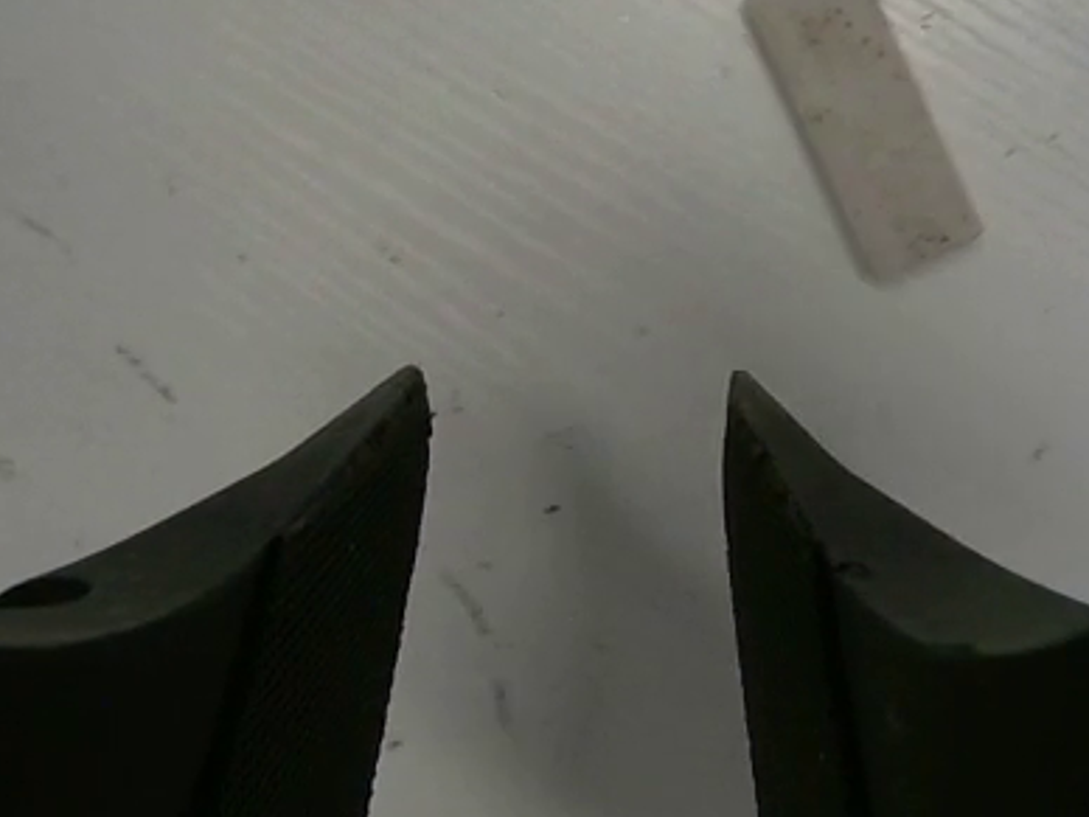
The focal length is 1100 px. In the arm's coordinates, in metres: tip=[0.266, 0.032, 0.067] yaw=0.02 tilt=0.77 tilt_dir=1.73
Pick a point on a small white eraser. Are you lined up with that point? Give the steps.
Small white eraser: at (820, 26)
Going straight down, the gripper lands at: (626, 325)
Gap right in the picture: about 0.033 m
Gap up in the picture: about 0.053 m
Picture right, in the arm's axes = (cos(yaw), sin(yaw)) = (cos(0.02), sin(0.02)) = (1.000, 0.020)
Picture up, in the arm's axes = (-sin(yaw), cos(yaw)) = (-0.020, 1.000)
Move = gap right * picture right + gap up * picture up = 0.033 * (1.000, 0.020) + 0.053 * (-0.020, 1.000) = (0.032, 0.054) m
New position = tip + move = (0.266, 0.032) + (0.032, 0.054) = (0.298, 0.086) m
Length of the move = sqrt(0.032^2 + 0.054^2) = 0.063 m
Lined up (within 0.02 m)? 0.063 >= 0.02, so no
